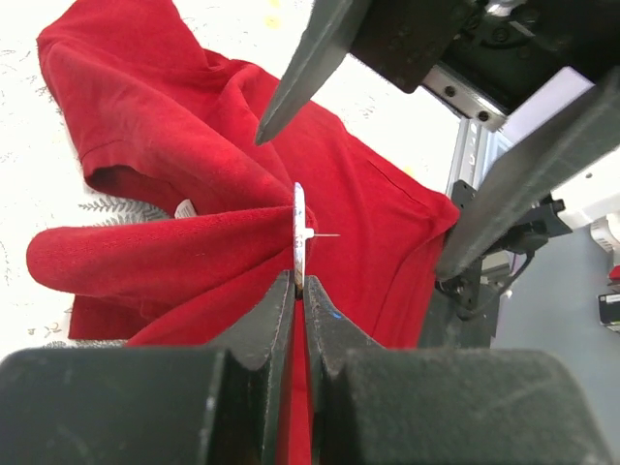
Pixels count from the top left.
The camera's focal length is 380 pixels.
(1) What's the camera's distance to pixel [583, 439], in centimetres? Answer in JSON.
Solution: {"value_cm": 3.0}
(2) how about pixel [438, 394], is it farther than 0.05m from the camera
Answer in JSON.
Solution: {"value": false}
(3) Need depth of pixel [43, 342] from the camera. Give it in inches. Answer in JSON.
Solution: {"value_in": 11.1}
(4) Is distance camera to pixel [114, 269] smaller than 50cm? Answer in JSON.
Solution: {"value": true}
